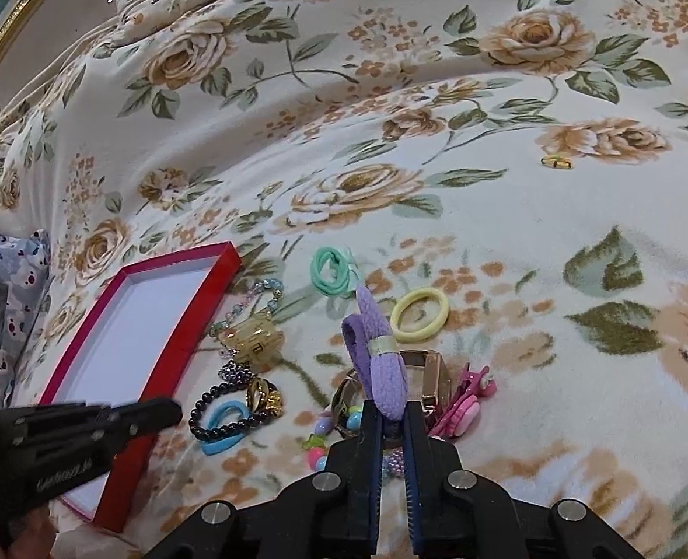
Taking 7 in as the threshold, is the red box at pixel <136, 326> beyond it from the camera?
Yes.
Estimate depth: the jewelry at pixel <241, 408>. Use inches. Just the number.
8.4
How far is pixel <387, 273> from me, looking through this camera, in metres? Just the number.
0.256
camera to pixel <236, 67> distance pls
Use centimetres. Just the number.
51.2
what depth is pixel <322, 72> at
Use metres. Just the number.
0.506
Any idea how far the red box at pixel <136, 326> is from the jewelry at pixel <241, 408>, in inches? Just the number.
8.9
